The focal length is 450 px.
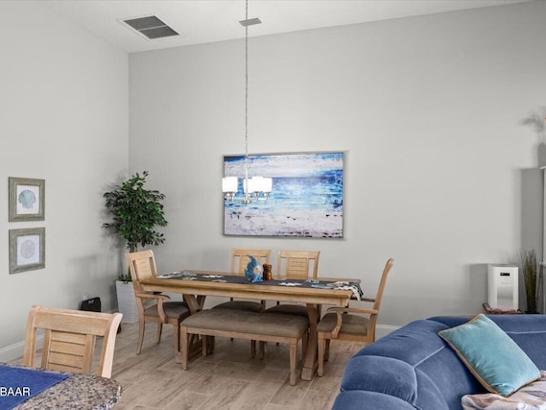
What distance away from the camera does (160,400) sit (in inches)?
129

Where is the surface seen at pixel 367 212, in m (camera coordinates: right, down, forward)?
(1.05, 0.09, 5.07)

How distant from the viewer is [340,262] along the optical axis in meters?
5.16

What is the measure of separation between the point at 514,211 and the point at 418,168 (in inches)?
40.1

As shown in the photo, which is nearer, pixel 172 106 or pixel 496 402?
pixel 496 402

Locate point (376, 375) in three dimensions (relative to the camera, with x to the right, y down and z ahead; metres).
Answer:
(0.39, 0.64, 1.72)

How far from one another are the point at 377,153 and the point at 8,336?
4.13 meters

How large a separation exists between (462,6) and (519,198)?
6.66 ft

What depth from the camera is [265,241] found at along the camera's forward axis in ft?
17.8

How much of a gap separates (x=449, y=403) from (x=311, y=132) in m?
3.65

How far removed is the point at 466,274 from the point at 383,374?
11.3 ft

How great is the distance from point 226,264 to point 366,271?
5.48ft

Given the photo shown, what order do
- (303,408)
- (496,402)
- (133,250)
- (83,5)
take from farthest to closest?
(133,250)
(83,5)
(303,408)
(496,402)

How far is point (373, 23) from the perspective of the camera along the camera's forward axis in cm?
504

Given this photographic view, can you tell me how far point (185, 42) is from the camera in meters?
5.64

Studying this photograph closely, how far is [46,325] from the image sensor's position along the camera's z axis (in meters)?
1.90

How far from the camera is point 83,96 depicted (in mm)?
5185

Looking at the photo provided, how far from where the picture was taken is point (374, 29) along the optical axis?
16.5 ft

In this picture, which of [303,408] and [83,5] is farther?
[83,5]

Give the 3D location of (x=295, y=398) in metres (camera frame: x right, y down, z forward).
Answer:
(0.16, 1.43, 3.36)

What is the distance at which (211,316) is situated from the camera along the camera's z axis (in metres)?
3.93

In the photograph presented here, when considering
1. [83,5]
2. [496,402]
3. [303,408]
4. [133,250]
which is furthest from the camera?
[133,250]
